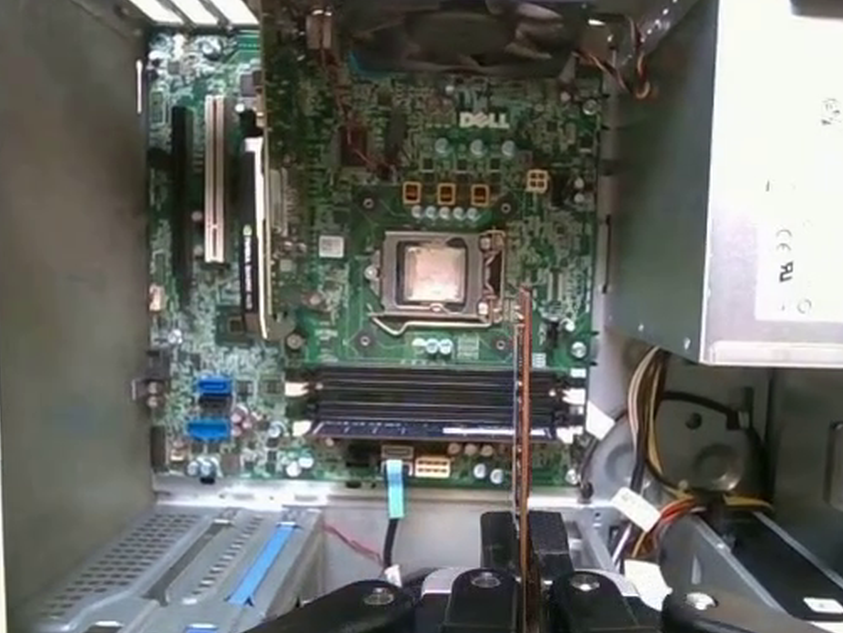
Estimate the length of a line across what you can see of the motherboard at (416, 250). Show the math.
Physical span ~ 24.4 cm
Endpoints: (150, 241), (595, 257)
Span in pixels = sqrt((595 - 150)**2 + (257 - 241)**2) = 445 px
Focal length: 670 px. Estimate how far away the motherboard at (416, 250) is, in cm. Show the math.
Depth = focal length * physical span / span in pixels = 670 * 24.4 / 445 = 36.7 cm
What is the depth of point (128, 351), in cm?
34.7
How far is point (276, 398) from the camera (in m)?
0.372
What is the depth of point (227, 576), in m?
0.299
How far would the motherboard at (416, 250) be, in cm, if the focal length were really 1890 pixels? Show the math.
Depth = focal length * physical span / span in pixels = 1890 * 24.4 / 445 = 103.6 cm
